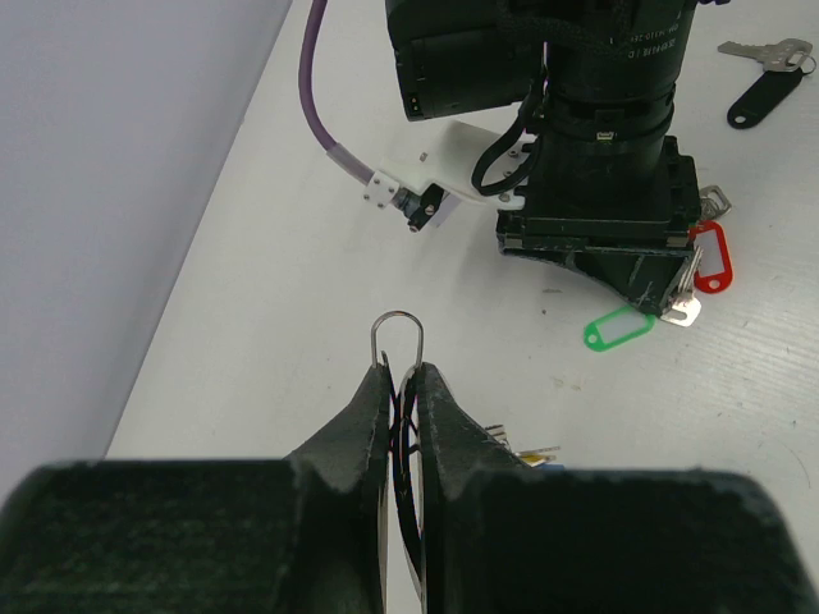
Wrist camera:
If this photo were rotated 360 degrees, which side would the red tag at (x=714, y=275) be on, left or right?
Right
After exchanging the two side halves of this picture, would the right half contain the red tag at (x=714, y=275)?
No
